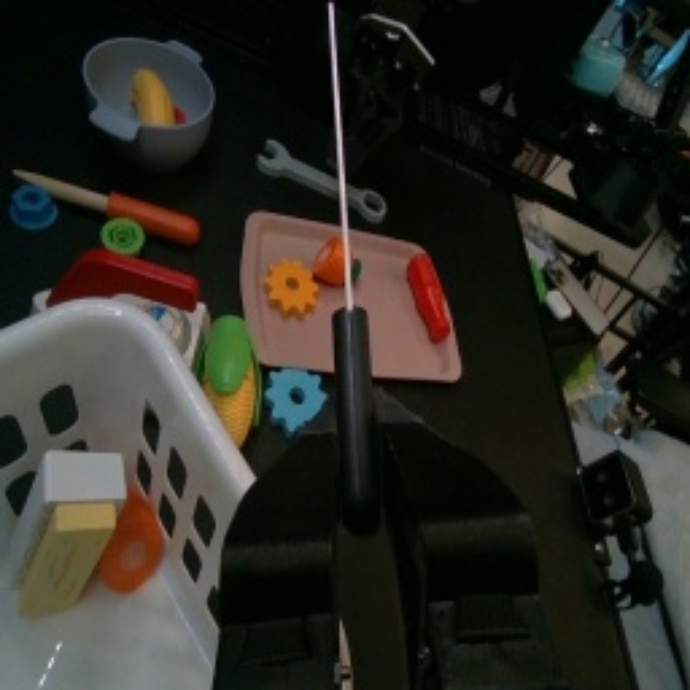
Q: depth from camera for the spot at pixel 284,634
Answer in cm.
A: roughly 7.1 cm
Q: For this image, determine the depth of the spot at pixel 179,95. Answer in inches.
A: roughly 16.0 in
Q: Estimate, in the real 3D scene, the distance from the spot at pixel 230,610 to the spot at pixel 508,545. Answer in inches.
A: roughly 1.9 in
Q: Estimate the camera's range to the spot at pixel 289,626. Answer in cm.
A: roughly 7.2 cm
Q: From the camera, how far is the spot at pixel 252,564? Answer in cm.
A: roughly 7.2 cm
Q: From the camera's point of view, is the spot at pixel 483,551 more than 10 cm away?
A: no
